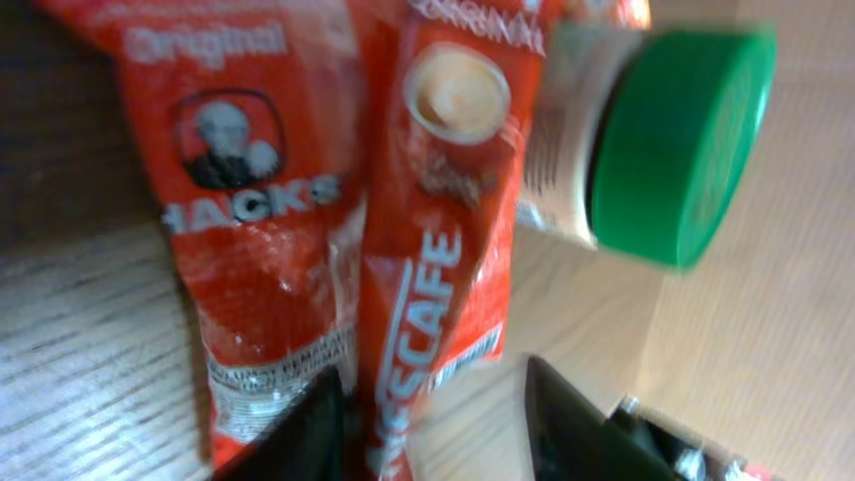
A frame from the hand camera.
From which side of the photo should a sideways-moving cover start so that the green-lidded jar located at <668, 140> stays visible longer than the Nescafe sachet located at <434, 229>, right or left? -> Left
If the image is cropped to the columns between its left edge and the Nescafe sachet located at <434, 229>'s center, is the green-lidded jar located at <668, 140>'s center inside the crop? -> No
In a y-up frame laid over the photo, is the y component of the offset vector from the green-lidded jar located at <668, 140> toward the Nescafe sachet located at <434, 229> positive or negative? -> Negative
